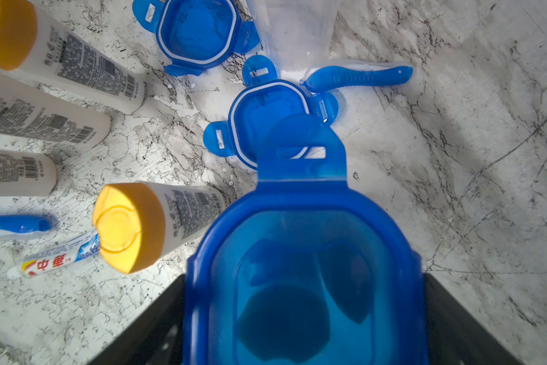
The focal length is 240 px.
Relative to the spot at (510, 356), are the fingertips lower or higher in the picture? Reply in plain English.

The fingertips are higher in the picture.

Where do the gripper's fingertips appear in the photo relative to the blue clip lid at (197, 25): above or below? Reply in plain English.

In the photo, the gripper's fingertips are below the blue clip lid at (197, 25).

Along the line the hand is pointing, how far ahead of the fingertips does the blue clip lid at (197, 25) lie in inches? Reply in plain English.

To be level with the blue clip lid at (197, 25), the gripper must still advance 8.7 inches.

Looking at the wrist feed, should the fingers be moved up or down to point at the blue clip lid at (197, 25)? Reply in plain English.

Per the wrist feed, pointing the jaws at the blue clip lid at (197, 25) needs a move up.

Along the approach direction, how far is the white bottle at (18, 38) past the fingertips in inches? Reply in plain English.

Along the tool axis, the white bottle at (18, 38) sits beyond the tool tip by 3.5 inches.

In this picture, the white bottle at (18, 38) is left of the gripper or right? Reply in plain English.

To reach the white bottle at (18, 38), the hand has to go left.

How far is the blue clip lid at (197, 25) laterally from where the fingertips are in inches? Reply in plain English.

Lining my fingers up with the blue clip lid at (197, 25) takes a sideways move of 4.6 inches to the left.

